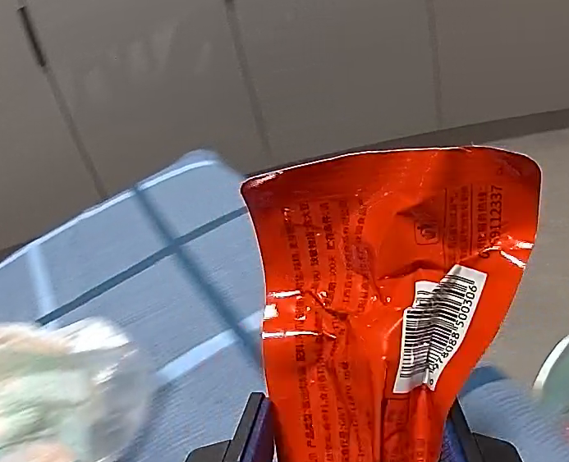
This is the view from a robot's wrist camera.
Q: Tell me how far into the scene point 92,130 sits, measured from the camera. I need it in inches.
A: 43.6 in
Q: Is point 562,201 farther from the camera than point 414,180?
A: yes
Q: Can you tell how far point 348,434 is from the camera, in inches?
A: 4.1 in
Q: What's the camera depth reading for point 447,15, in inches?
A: 40.0 in
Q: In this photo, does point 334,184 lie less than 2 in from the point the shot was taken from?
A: no
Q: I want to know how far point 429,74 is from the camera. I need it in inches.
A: 43.4 in
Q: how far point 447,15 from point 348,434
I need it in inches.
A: 43.6 in
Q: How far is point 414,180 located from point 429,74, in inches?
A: 43.3 in
